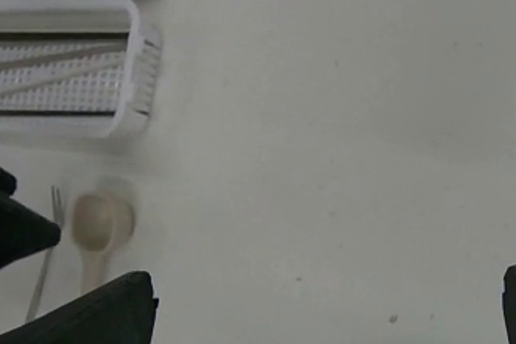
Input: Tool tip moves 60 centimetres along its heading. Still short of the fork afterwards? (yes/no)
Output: no
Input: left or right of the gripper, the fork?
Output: left
